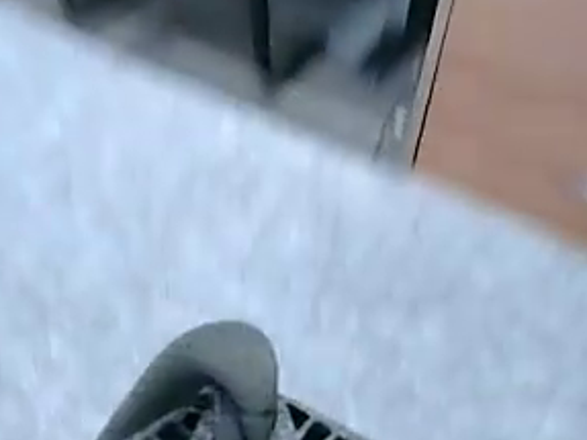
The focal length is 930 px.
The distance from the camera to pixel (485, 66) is thirty-nine inches.
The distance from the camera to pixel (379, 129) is fifty-nine inches.
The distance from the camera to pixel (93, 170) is eighteen inches.
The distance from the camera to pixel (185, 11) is sixty-nine inches.
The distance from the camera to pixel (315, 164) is eighteen inches.
